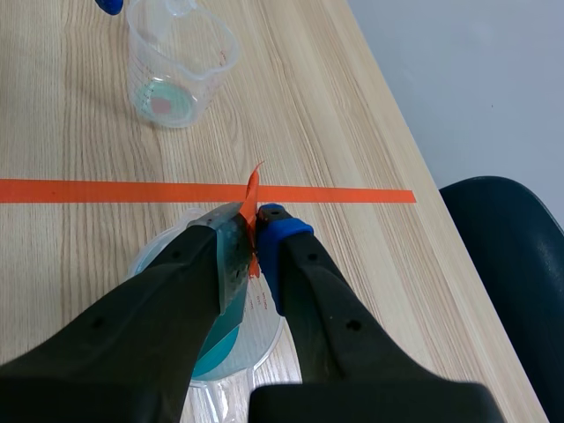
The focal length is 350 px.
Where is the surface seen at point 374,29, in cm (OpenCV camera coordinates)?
(22.1, -45.3, 86.1)

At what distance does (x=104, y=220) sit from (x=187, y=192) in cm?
7.4

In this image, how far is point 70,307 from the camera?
9.19 inches

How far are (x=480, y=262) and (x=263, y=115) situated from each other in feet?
1.228

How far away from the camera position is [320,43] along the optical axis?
0.557 metres

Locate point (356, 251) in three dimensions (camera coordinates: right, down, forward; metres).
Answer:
(0.077, 0.047, 0.384)

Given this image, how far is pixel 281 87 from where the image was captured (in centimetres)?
45.8

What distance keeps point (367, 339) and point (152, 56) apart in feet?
0.901

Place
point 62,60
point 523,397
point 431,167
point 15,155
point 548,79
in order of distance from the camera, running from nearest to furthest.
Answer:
1. point 15,155
2. point 62,60
3. point 523,397
4. point 548,79
5. point 431,167

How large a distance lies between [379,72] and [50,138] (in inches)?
20.28

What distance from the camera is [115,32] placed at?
1.208 feet

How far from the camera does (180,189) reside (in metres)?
0.315

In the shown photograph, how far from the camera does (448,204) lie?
21.16 inches

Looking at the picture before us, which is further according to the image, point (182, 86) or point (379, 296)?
point (379, 296)

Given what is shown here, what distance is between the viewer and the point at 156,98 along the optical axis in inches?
11.88

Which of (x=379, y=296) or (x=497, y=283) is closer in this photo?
(x=379, y=296)

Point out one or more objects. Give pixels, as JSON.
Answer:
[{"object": "empty clear beaker", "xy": [176, 66]}]

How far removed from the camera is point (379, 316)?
35.6 centimetres
